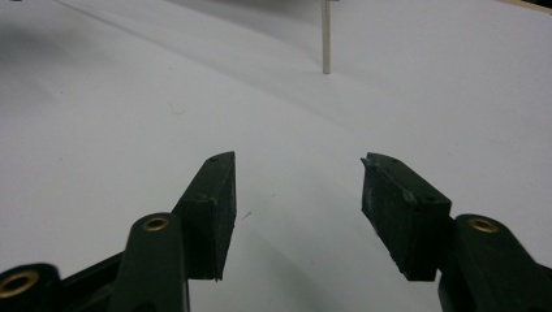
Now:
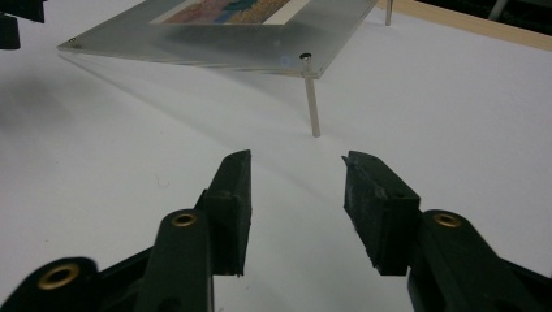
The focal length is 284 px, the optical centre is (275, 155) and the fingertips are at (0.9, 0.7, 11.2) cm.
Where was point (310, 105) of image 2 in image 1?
[324, 36]
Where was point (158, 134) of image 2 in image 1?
[167, 70]
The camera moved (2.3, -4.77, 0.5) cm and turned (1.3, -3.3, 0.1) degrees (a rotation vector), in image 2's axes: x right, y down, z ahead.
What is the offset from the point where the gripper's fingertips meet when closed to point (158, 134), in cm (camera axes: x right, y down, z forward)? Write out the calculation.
In image 1: (167, 70)
Lens distortion: small
Without the rotation = (167, 70) rotated by (-1.3, 3.3, -0.1) degrees = (186, 79)
Parallax in y = 79 - 134 = -55 px
Pixels from centre = 79 - 155 = -76 px
Depth = (focal length * move down - pixels from centre * move ahead) / parallax = (284 * (-4.77) - (-76) * 0.5) / (-55) = (-1354.68 - (-38)) / (-55) = -1316.68 / (-55) = 23.9 cm
Right of the camera = (x - centre x) * depth / focal length = (158 - 275) * 23.9 / 284 = -9.8 cm
Down from the camera = (y - centre y) * depth / focal length = (134 - 155) * 23.9 / 284 = -1.8 cm
Offset = (right, down, depth) - fingertips = (-9.8, -1.8, 23.9) - (0.9, 0.7, 11.2) = (-10.7, -2.5, 12.7) cm
Would closing now pinch that exact spot? no
